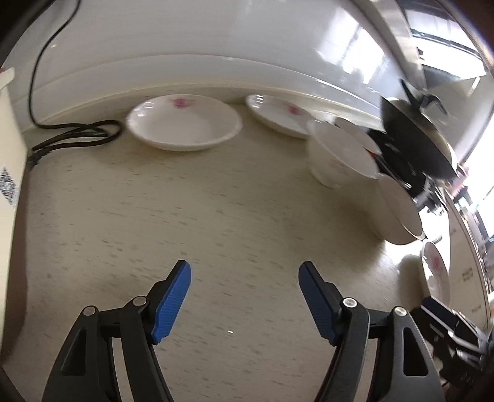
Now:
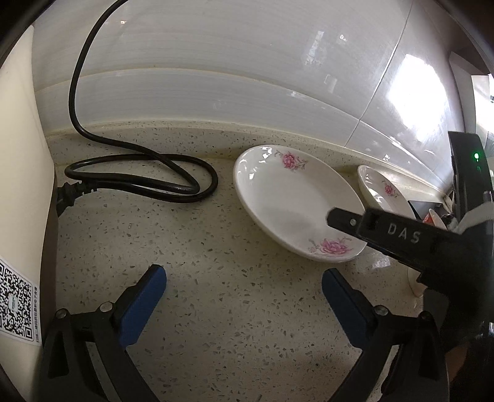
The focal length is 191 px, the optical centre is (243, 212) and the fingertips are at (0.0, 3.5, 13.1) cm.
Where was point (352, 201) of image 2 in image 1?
[230, 119]
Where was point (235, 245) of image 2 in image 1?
[129, 157]
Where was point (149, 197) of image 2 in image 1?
[79, 147]
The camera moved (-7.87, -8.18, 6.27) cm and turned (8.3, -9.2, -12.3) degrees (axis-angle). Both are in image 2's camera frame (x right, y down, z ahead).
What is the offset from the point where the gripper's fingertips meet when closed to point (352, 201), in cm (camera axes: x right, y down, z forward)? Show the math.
Same point in image 1: (230, 119)
Lens distortion: too large to triangulate
Depth by eye ≈ 19.4 cm
Right of the camera ≈ 12.5 cm
Down from the camera ≈ -1.3 cm
Offset = (right, down, depth) - fingertips = (12.5, -1.3, 19.4) - (0.0, 3.5, 13.1) = (12.5, -4.8, 6.3) cm
Would the fingertips close on that exact spot? no
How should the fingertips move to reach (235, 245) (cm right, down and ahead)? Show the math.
Same point in image 1: (129, 157)
Lens distortion: too large to triangulate
Depth by eye ≈ 14.2 cm
Right of the camera = (x - centre x) · depth / focal length = (235 - 243) · 14.2 / 191 = -0.6 cm
Down from the camera = (y - centre y) · depth / focal length = (245 - 212) · 14.2 / 191 = 2.5 cm
Offset = (right, down, depth) - fingertips = (-0.6, 2.5, 14.2) - (0.0, 3.5, 13.1) = (-0.6, -1.0, 1.1) cm
Would the fingertips close on that exact spot? maybe
